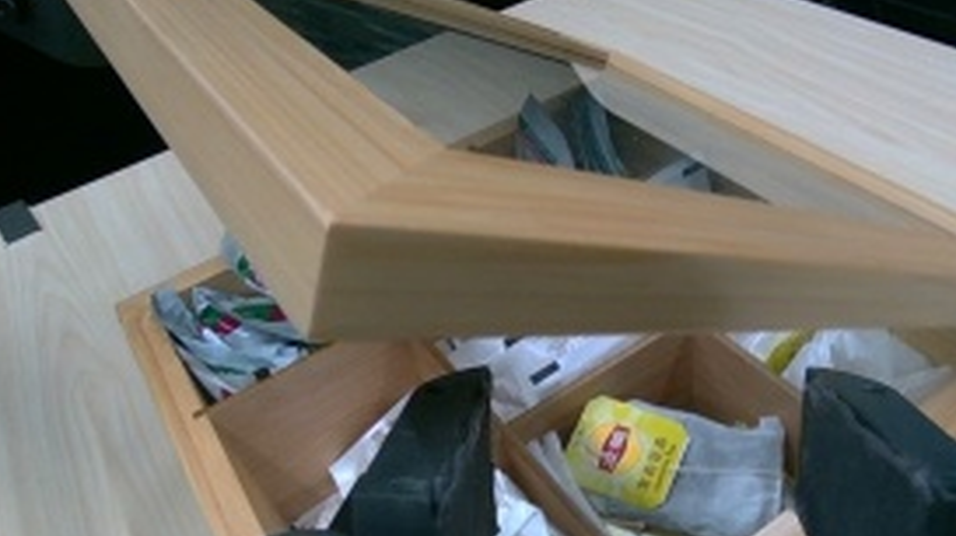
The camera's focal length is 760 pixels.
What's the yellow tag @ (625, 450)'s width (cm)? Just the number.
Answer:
3.0
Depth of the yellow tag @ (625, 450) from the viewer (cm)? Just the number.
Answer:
22.0
